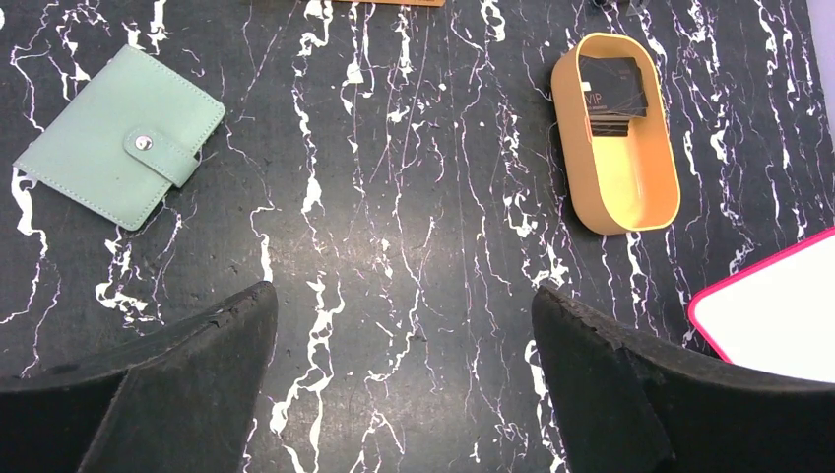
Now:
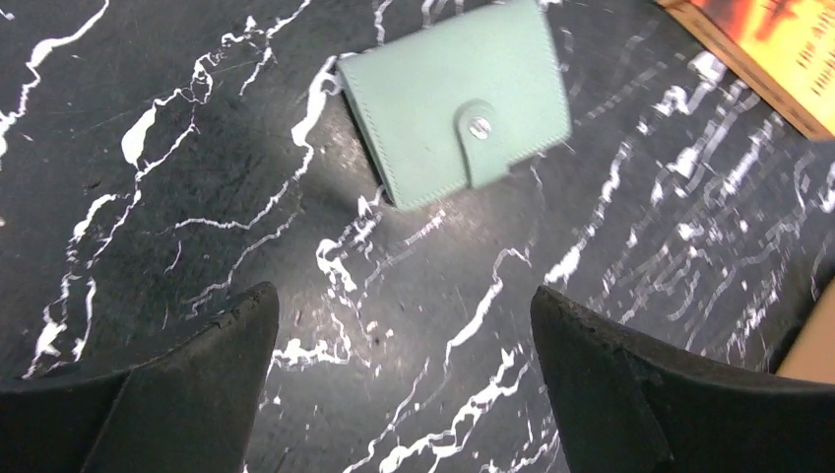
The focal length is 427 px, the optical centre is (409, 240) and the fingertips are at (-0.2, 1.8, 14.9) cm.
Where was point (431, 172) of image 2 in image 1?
[133, 192]
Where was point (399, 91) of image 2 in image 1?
[68, 155]
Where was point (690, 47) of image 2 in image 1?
[295, 5]
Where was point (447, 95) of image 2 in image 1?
[108, 138]
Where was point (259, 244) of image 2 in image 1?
[44, 318]
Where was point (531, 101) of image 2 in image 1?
[174, 105]
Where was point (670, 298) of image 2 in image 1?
[423, 167]
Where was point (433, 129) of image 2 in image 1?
[113, 164]
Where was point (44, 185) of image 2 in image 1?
out of view
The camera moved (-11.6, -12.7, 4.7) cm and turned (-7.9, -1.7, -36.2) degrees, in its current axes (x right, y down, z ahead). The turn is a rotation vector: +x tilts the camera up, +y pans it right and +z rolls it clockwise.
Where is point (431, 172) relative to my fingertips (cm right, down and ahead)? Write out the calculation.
Same point in image 1: (133, 192)
Lens distortion: small
With the camera's turn undone = (133, 192) rotated by (7.9, 1.7, 36.2) degrees = (238, -21)
Parallax in x = 238 - 431 = -193 px
Pixels from centre = 238 - 409 = -171 px
Depth = (focal length · move right - pixels from centre · move ahead) / parallax = (427 · (-11.6) - (-171) · 4.7) / (-193) = (-4953.2 - (-803.7)) / (-193) = -4149.5 / (-193) = 21.5 cm
Right of the camera = (x - centre x) · depth / focal length = (431 - 409) · 21.5 / 427 = 1.1 cm
Down from the camera = (y - centre y) · depth / focal length = (172 - 240) · 21.5 / 427 = -3.4 cm
Offset = (right, down, depth) - fingertips = (1.1, -3.4, 21.5) - (-0.2, 1.8, 14.9) = (1.3, -5.2, 6.6) cm
Between the fingers? no
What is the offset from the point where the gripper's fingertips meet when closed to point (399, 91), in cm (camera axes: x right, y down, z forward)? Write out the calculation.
Same point in image 1: (68, 155)
Lens distortion: small
With the camera's turn undone = (68, 155) rotated by (7.9, 1.7, 36.2) degrees = (204, -97)
Parallax in x = 204 - 399 = -195 px
Pixels from centre = 204 - 409 = -205 px
Depth = (focal length · move right - pixels from centre · move ahead) / parallax = (427 · (-11.6) - (-205) · 4.7) / (-195) = (-4953.2 - (-963.5)) / (-195) = -3989.7 / (-195) = 20.5 cm
Right of the camera = (x - centre x) · depth / focal length = (399 - 409) · 20.5 / 427 = -0.5 cm
Down from the camera = (y - centre y) · depth / focal length = (91 - 240) · 20.5 / 427 = -7.2 cm
Offset = (right, down, depth) - fingertips = (-0.5, -7.2, 20.5) - (-0.2, 1.8, 14.9) = (-0.3, -9.0, 5.6) cm
Between the fingers? no
